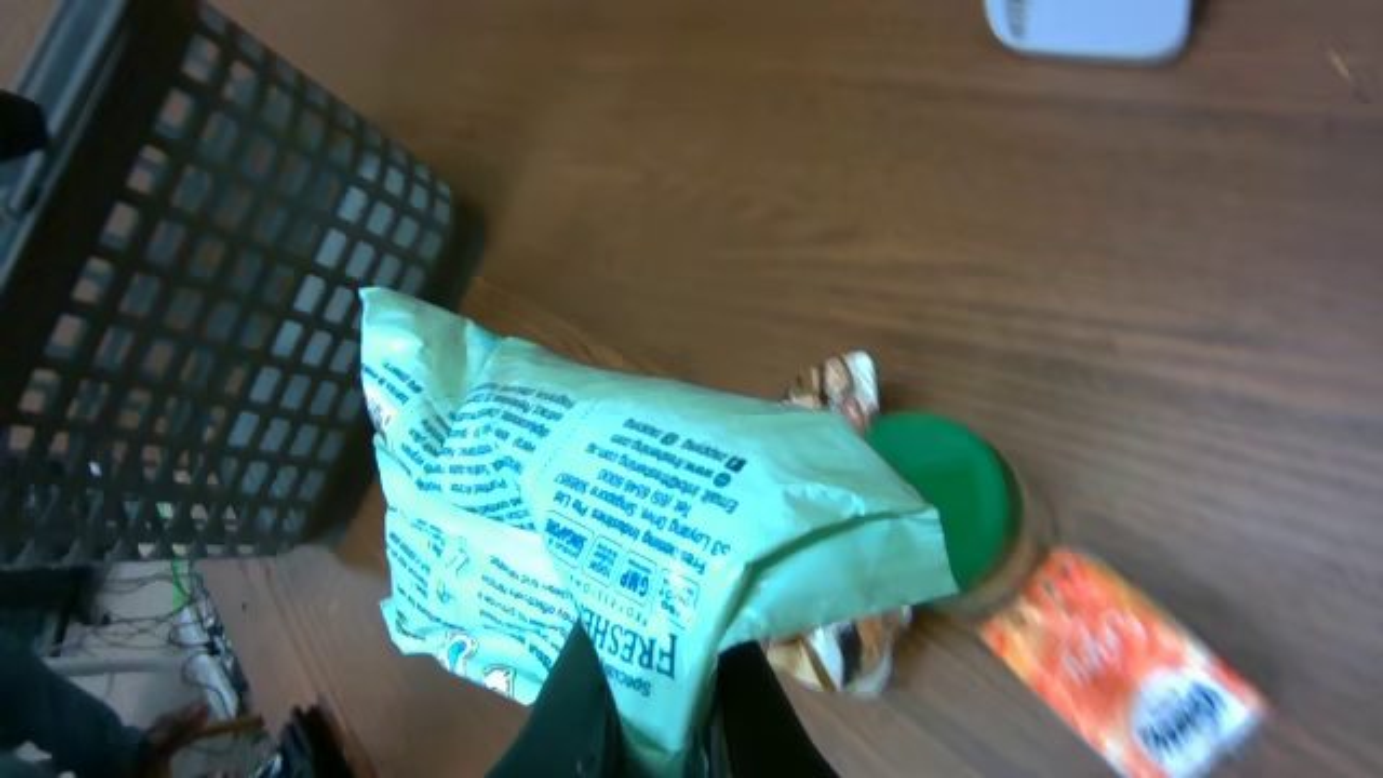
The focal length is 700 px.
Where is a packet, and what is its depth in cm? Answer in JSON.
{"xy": [1135, 683], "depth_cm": 24.0}
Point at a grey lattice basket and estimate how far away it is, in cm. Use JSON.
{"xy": [219, 202], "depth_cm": 43.4}
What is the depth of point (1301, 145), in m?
0.279
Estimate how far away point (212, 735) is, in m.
1.968
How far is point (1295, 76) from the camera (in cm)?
28.7
